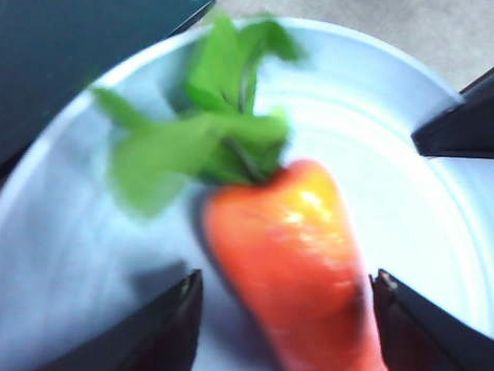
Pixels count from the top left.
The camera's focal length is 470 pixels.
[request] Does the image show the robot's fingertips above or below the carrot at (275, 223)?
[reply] below
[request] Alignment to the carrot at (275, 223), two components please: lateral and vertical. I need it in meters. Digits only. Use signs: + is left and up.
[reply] (0.005, 0.013)
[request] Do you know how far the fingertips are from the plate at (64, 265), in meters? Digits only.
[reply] 0.073
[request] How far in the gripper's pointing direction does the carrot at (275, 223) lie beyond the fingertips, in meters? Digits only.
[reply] 0.022
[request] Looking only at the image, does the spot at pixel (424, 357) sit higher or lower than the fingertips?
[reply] lower
